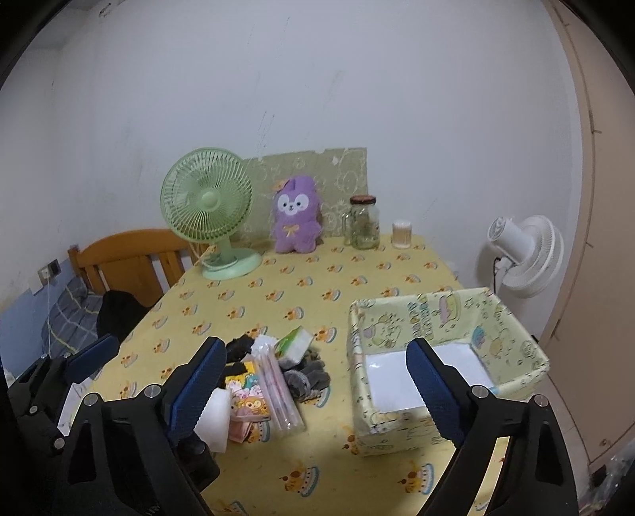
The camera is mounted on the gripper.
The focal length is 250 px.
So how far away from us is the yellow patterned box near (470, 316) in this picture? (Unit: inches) Approximately 11.0 inches.
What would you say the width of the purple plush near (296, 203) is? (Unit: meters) Approximately 0.123 meters.
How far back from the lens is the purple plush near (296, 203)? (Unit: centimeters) Approximately 65.2 centimeters.
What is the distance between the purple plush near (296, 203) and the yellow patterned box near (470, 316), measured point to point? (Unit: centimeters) Approximately 51.9 centimeters.
